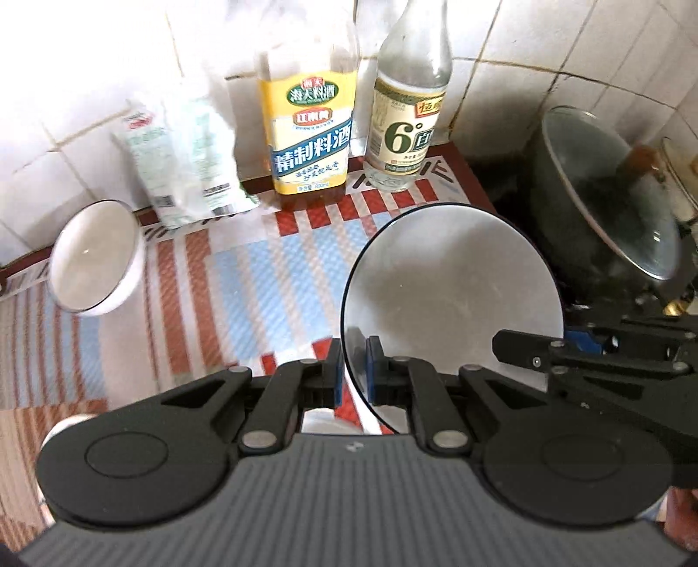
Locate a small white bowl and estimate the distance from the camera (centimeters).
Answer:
(96, 257), 26.6 centimeters

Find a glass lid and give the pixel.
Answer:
(611,205)

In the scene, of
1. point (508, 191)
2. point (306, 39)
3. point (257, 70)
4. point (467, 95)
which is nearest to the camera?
point (306, 39)

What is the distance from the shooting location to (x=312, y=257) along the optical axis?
0.316 m

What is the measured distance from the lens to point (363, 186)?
35.9 cm

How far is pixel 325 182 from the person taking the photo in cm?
30.5

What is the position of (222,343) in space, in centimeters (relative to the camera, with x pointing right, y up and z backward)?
(-11.7, -6.7, -27.4)

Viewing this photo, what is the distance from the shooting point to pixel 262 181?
1.151 feet

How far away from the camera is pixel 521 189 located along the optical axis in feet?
1.122

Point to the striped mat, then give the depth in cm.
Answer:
(244, 288), 29.5 cm

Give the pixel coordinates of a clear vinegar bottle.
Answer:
[406,118]

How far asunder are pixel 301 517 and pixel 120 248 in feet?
1.069

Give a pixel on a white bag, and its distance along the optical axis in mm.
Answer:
(188, 162), 260 mm

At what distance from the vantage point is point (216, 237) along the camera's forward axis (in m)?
0.314

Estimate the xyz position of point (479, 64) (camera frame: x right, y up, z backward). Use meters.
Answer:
(0.145, 0.232, -0.294)

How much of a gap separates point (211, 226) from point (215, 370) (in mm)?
150

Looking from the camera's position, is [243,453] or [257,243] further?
[257,243]

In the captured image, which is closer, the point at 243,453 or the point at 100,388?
the point at 243,453

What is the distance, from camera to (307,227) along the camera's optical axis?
12.98 inches

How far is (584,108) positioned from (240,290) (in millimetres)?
591

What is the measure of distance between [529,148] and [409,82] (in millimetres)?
186

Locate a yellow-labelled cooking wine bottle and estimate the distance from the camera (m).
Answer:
[310,131], 0.242 m

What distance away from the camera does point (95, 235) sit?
10.32 inches
